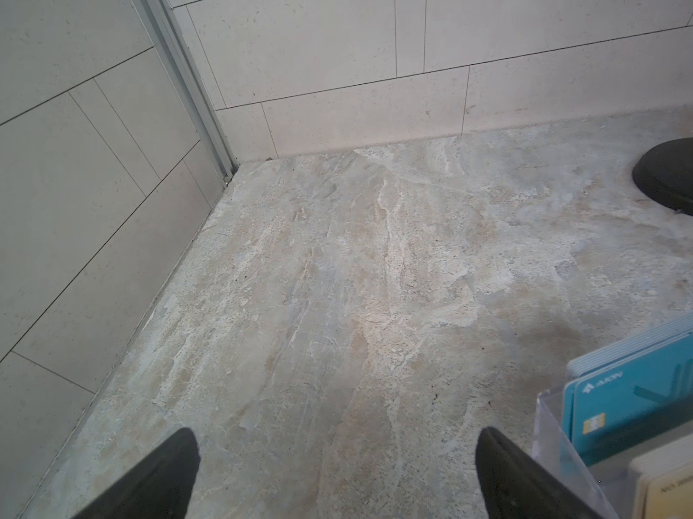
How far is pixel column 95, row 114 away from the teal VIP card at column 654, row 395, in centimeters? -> The real-world distance between pixel column 95, row 114 and the teal VIP card at column 654, row 395 is approximately 50.2 centimeters.
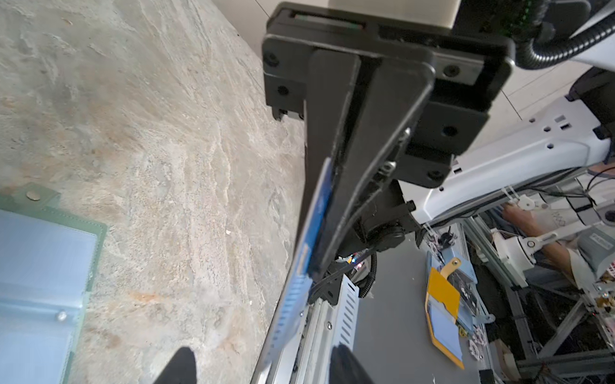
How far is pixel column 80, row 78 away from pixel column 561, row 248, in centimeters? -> The real-world distance between pixel column 80, row 78 and pixel column 561, row 248 is approximately 148.3 centimeters.
